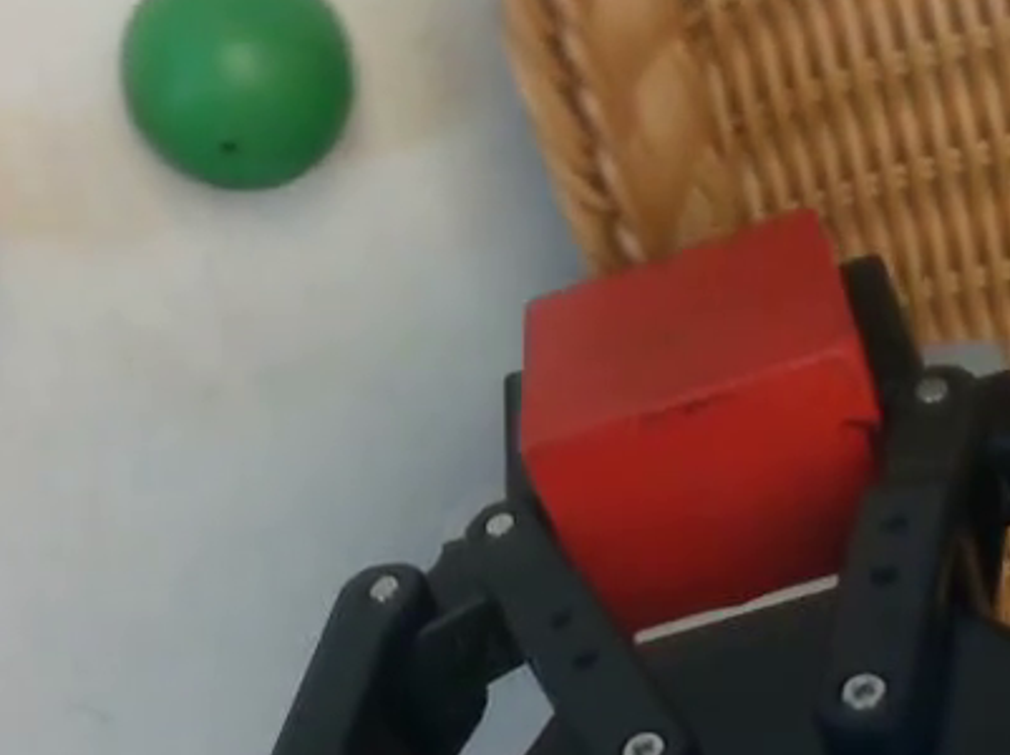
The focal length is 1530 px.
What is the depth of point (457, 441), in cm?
36.8
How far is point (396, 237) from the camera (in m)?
0.340
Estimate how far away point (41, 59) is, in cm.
31.9
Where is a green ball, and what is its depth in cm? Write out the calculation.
Position in the image: (238, 69)
Endpoints: (124, 78), (351, 78)
Apparent size = 351 - 124 = 227 px
Physical size: about 4.2 cm
Distance from the camera = focal length * physical size / apparent size = 1530 * 4.2 / 227 = 28.3 cm
